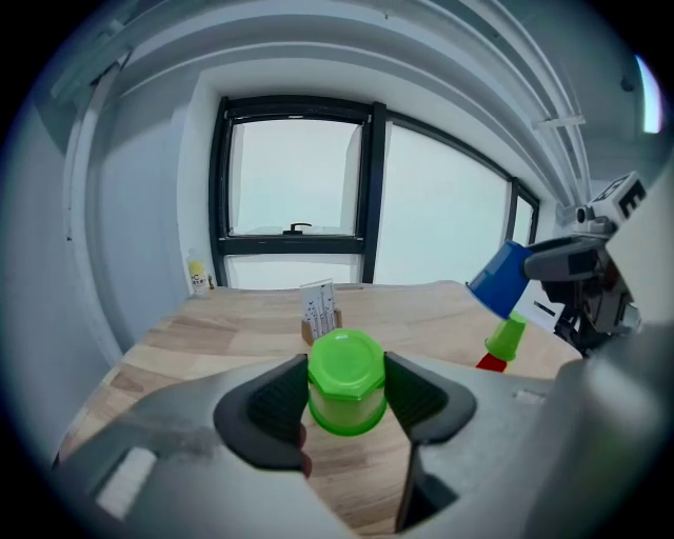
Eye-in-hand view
Out of the green cup at pixel (342, 377) and point (398, 259), which one is the farther away? Answer in a sentence. -> Comparing the green cup at pixel (342, 377) with point (398, 259), the object at greater depth is point (398, 259).
What is the depth value of point (311, 341)? Tell me briefly. -> The picture puts point (311, 341) at a depth of 0.357 m.
How far away does point (361, 246) sit from the point where this was shot? Answer in a sentence. -> From where the picture was taken, point (361, 246) is about 0.961 m away.
Point (251, 252): less than 1.8 m from camera? -> Yes
Need depth of point (392, 314) from the camera. Tell me briefly. -> The depth of point (392, 314) is 0.505 m.
For point (436, 344) and point (234, 260), whose distance to the camera is larger? Answer in a sentence. -> In terms of distance to the camera, between point (436, 344) and point (234, 260) the larger belongs to point (234, 260).
